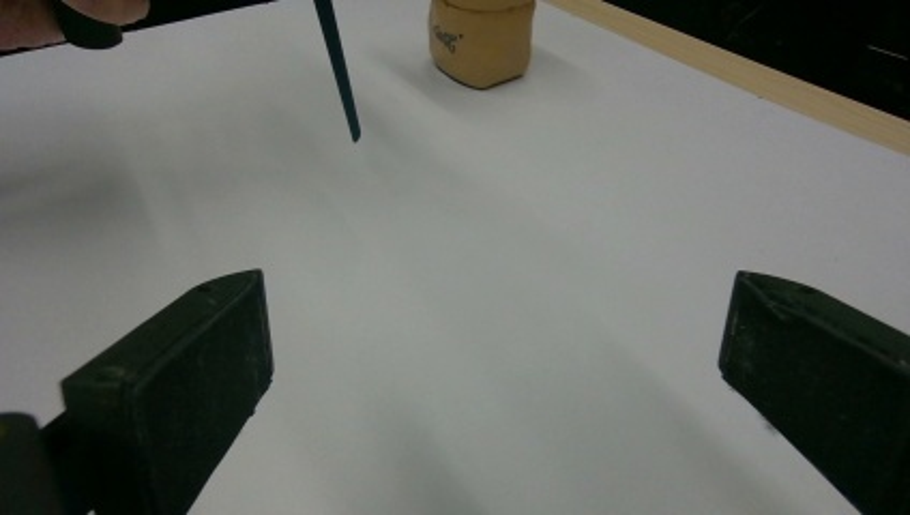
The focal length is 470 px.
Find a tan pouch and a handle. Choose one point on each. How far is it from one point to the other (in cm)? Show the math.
Tan pouch: pixel (479, 26), depth ≈ 32.1 cm
Handle: pixel (93, 35), depth ≈ 23.0 cm
Gap in the image plane ≈ 20.3 cm
Depth gap = 32.1 − 23.0 = 9.1 cm
Straight-line distance = √(gap in the image plane² + depth gap²) = √(20.3² + 9.1²) = 22.2 cm
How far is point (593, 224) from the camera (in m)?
0.252
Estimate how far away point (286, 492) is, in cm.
16.1
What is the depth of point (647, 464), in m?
0.167
